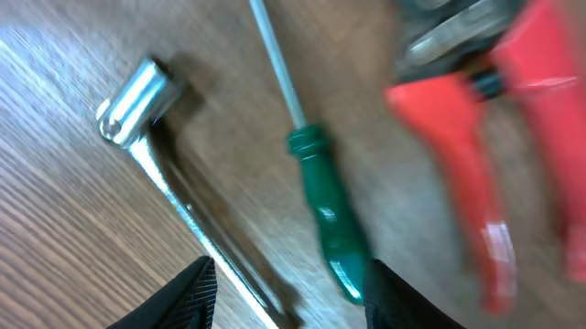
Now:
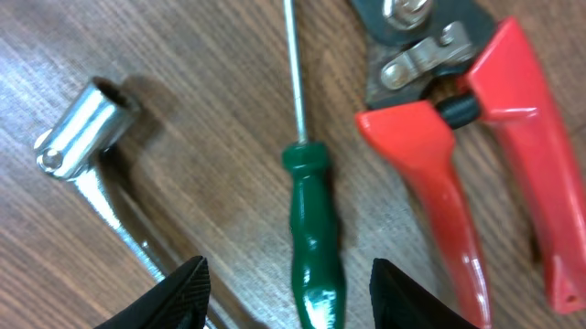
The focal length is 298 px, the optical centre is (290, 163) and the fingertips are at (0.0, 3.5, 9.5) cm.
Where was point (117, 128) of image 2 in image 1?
[165, 101]
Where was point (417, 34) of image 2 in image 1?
[444, 13]
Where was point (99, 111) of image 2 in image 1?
[151, 84]
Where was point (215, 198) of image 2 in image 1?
[251, 168]
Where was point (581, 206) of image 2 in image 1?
out of view
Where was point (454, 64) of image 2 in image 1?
[479, 41]
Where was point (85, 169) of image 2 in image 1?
[138, 138]
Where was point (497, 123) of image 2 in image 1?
[522, 97]
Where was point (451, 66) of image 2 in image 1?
[476, 42]
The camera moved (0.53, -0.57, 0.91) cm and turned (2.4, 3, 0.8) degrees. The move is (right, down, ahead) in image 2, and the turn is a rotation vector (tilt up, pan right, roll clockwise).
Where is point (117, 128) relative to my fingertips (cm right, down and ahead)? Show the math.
Same point in image 1: (165, 101)
Lens distortion: small
Corrected for the turn = (165, 101) rotated by (-2.4, -3, -0.8) degrees = (146, 114)
Shift in x = 146 - 117 = 29 px
Pixels from centre = 146 - 290 = -144 px
Depth = (focal length * move right - pixels from centre * move ahead) / shift = (298 * 0.53 - (-144) * 0.91) / 29 = (157.94 - (-131.04)) / 29 = 288.98 / 29 = 10.0 cm
Right of the camera = (x - centre x) * depth / focal length = (117 - 290) * 10.0 / 298 = -5.8 cm
Down from the camera = (y - centre y) * depth / focal length = (128 - 163) * 10.0 / 298 = -1.2 cm
From the fingertips = (right, down, depth) - fingertips = (-5.8, -1.2, 10.0) - (0.0, 3.5, 9.5) = (-5.8, -4.7, 0.5) cm
Would closing now pinch that exact spot? no
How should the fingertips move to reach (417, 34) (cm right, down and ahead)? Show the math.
Same point in image 1: (444, 13)
Lens distortion: small
Corrected for the turn = (444, 13) rotated by (-2.4, -3, -0.8) degrees = (420, 30)
Shift in y = 30 - 34 = -4 px, too small to triangulate
Estimated depth ~ 8.2 cm
Right of the camera = (x - centre x) * depth / focal length = (417 - 290) * 8.2 / 298 = 3.5 cm
Down from the camera = (y - centre y) * depth / focal length = (34 - 163) * 8.2 / 298 = -3.5 cm
From the fingertips = (right, down, depth) - fingertips = (3.5, -3.5, 8.2) - (0.0, 3.5, 9.5) = (3.5, -7.0, -1.3) cm
Would closing now pinch that exact spot? no
